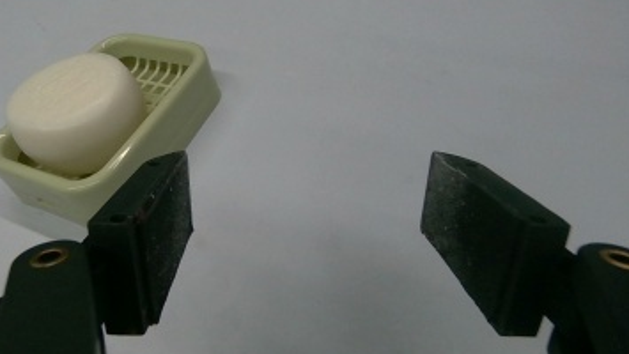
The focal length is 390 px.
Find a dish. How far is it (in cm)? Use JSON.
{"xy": [190, 100], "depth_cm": 22.3}
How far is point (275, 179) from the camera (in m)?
0.21
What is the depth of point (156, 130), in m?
0.20
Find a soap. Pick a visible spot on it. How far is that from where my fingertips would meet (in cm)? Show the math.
Where the fingertips would meet: pixel (306, 186), depth ≈ 11.2 cm
Soap: pixel (77, 112), depth ≈ 18.2 cm
Ahead = object depth - fingertip depth = 18.2 - 11.2 = 7.0 cm
Right of the fingertips ≈ -10.3 cm
Down from the fingertips ≈ -3.1 cm
Total distance = √(ahead² + right² + down²) = √(7.0² + (-10.3)² + (-3.1)²) = 12.8 cm
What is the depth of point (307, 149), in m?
0.22
